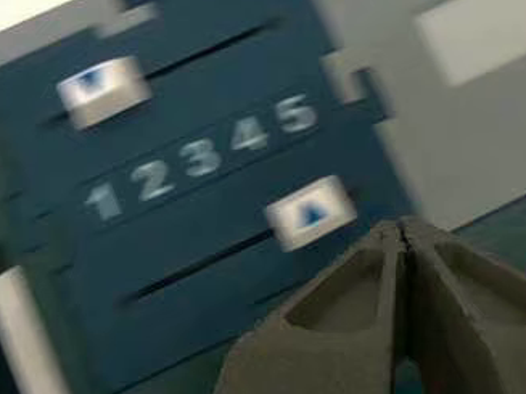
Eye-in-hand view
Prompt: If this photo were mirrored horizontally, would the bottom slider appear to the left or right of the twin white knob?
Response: left

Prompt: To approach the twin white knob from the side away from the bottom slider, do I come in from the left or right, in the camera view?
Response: left

